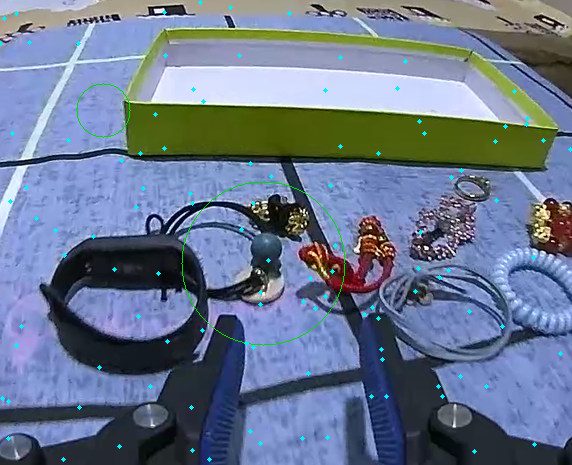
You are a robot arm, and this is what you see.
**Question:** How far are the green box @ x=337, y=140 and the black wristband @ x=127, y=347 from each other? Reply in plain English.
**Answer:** 16.5 cm

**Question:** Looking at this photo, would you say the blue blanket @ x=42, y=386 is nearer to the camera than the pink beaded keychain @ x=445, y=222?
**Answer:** Yes

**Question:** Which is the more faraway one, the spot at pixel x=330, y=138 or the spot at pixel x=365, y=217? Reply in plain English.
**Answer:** The spot at pixel x=330, y=138 is the farther one.

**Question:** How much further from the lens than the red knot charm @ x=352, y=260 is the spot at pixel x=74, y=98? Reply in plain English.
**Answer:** My estimate is 10.4 cm.

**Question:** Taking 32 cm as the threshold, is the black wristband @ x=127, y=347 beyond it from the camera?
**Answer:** No

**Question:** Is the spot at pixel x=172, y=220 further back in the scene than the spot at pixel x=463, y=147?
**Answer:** No

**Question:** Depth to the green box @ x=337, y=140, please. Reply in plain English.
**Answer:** Close to 25.8 cm.

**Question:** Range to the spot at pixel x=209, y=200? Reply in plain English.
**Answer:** It's about 23.1 cm away.

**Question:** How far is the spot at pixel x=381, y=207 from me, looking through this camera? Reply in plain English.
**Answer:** I'd estimate 23.7 cm.

